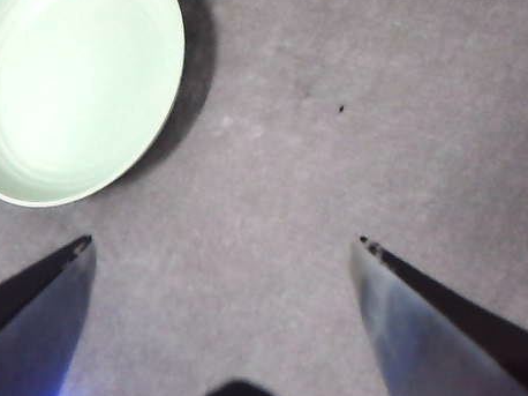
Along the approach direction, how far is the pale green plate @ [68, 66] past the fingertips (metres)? 0.277 m
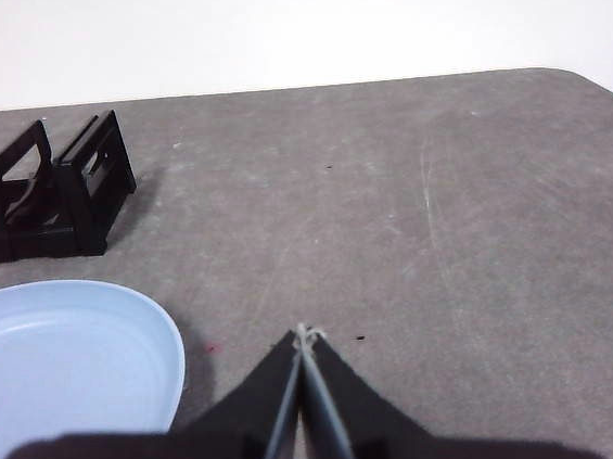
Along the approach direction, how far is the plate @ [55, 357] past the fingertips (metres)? 0.134 m
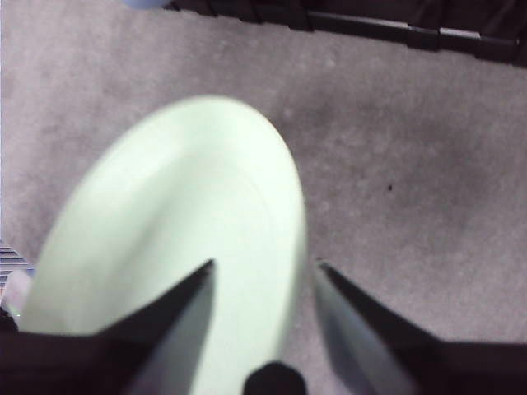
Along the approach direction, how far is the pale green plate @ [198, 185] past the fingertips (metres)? 0.102 m
